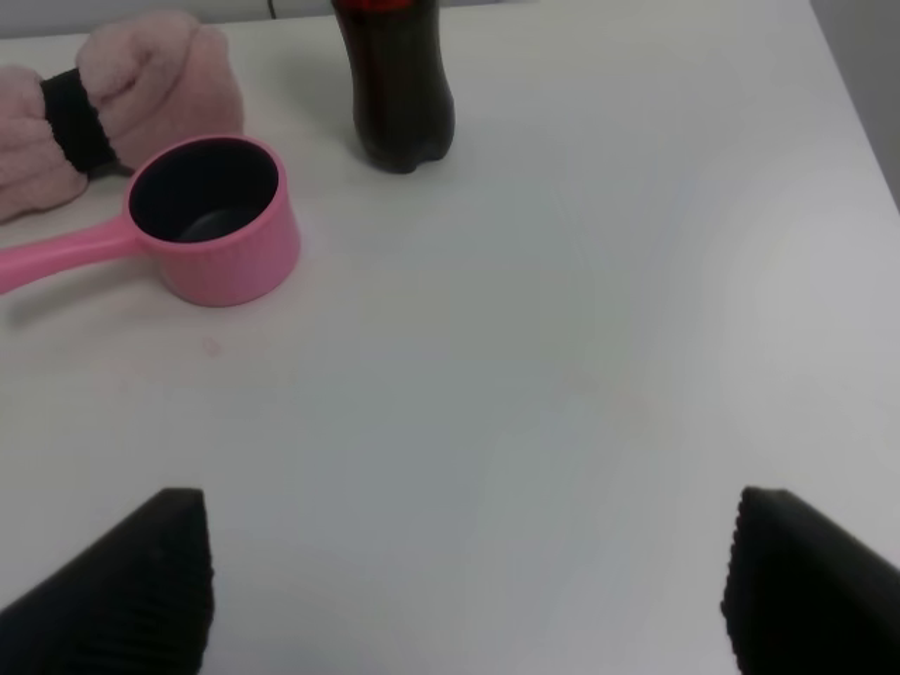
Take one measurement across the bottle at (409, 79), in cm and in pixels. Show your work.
Real size ≈ 5.6 cm
Edges: (354, 89), (444, 74)
Size in the image = √((444 − 354)² + (89 − 74)²) = 91 px
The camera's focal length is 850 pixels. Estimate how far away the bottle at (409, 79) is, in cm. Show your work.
Depth = focal length × real size ÷ size in the image = 850 × 5.6 ÷ 91 = 52.3 cm
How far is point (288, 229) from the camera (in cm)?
48.8
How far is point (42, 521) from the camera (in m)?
0.414
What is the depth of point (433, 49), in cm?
50.0
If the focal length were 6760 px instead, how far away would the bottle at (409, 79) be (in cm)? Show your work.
Depth = focal length × real size ÷ size in the image = 6760 × 5.6 ÷ 91 = 416.0 cm
